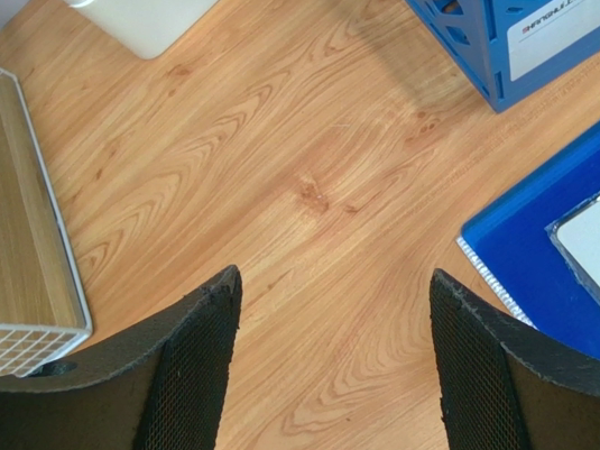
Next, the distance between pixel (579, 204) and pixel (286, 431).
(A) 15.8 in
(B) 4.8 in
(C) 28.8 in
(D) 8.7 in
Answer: (D)
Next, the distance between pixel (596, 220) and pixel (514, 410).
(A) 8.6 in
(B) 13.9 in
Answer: (A)
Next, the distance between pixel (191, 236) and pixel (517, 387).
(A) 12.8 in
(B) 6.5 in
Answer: (A)
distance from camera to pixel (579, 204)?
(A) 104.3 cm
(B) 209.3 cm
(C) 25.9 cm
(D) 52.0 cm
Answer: (C)
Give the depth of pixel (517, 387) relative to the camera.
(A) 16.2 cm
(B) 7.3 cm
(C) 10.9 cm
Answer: (B)
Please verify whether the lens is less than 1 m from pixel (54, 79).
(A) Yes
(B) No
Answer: (A)
